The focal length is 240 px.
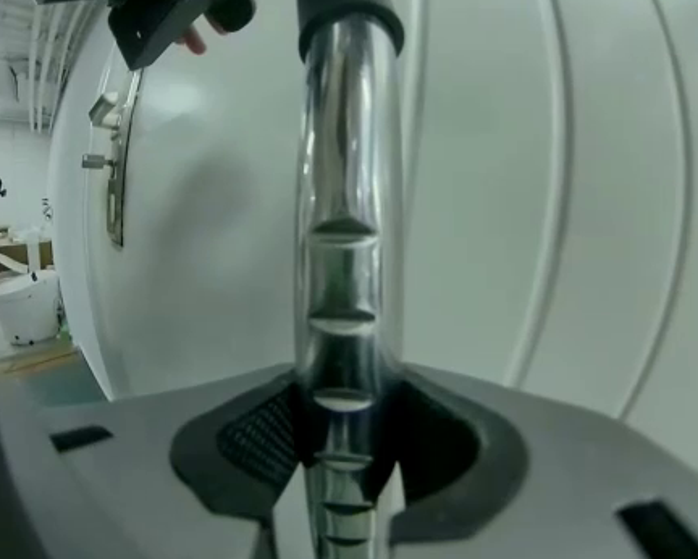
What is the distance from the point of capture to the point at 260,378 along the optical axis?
87 millimetres

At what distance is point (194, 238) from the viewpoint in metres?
0.219

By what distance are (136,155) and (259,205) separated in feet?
0.933

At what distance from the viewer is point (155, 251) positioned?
262 millimetres

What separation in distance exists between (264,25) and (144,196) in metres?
0.262

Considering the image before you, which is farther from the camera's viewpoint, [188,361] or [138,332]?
[138,332]

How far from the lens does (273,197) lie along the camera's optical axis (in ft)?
0.564

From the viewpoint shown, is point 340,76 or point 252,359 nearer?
point 340,76

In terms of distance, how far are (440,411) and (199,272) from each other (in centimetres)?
23.8

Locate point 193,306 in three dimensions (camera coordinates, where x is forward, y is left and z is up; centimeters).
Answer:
(23.9, 16.6, -3.3)

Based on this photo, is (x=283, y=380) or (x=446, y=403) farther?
(x=283, y=380)

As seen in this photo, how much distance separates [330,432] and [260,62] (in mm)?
257

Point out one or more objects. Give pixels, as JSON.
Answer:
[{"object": "white ribbed wall", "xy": [613, 146]}, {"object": "metal handle", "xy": [120, 173]}, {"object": "white bucket", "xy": [29, 304]}]

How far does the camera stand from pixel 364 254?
2.88 inches

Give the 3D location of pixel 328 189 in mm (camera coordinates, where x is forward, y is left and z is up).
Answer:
(73, 6, 28)

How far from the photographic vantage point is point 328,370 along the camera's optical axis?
0.261 ft

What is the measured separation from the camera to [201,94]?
0.613 ft

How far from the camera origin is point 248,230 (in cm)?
18.8
